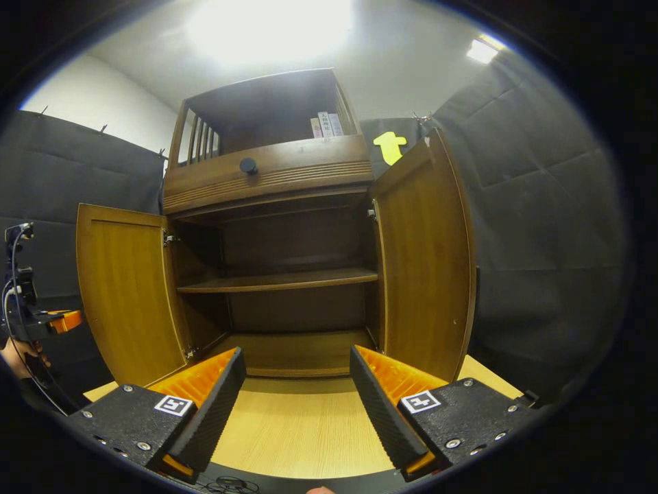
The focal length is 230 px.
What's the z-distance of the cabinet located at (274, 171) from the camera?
18.9 inches

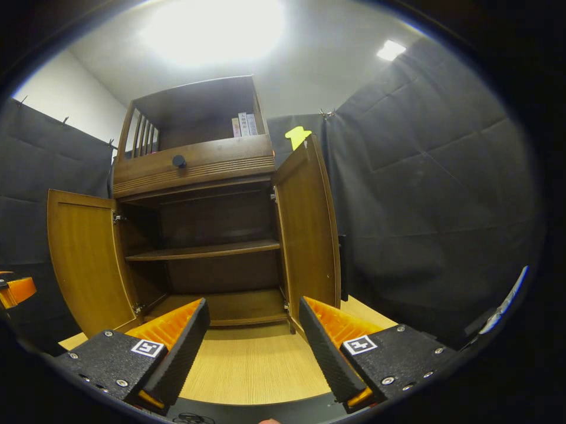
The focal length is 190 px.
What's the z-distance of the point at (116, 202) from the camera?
19.3 inches

